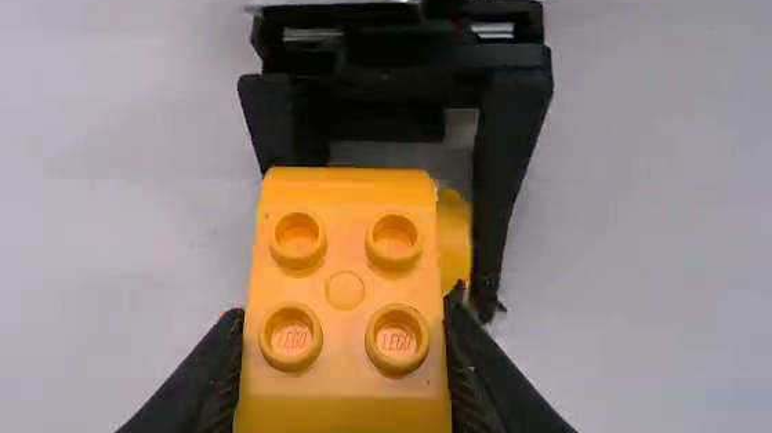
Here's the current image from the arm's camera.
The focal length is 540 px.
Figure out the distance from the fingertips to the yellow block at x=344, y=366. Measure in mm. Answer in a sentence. Measured from the fingertips, the yellow block at x=344, y=366 is 11 mm away.
